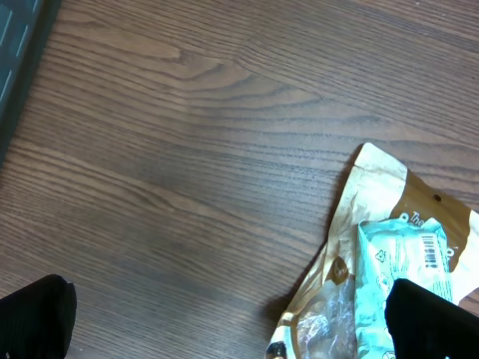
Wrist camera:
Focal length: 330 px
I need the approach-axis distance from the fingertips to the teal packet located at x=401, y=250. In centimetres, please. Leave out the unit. 12.0
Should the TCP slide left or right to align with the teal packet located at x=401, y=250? right
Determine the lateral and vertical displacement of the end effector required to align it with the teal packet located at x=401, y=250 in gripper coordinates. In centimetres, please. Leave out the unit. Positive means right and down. 13.1, 7.9
